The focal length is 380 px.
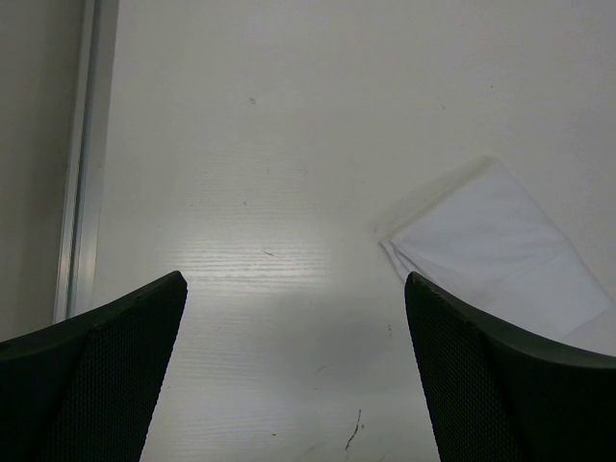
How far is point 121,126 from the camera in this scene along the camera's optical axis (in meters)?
0.401

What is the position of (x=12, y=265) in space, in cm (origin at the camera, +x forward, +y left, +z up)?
(35.4, 27.9, -2.9)

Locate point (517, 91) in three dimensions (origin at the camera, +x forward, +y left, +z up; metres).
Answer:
(0.430, -0.240, 0.164)

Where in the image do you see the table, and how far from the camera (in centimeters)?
(279,254), 38.9 centimeters

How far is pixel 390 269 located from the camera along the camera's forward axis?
39.3 cm

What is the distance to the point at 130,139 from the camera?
15.71 inches

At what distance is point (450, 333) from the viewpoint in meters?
0.099

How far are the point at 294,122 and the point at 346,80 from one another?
0.254ft

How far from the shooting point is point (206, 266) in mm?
384

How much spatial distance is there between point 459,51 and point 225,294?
1.242ft

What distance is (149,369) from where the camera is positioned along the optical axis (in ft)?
0.377

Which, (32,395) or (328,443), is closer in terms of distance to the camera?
(32,395)

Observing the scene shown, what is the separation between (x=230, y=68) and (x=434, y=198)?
265mm

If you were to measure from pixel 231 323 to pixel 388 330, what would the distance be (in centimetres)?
15.8

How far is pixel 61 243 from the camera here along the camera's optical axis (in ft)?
1.301

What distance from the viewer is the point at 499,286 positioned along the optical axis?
1.292ft

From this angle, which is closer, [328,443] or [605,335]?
[328,443]

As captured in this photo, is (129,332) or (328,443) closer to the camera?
(129,332)
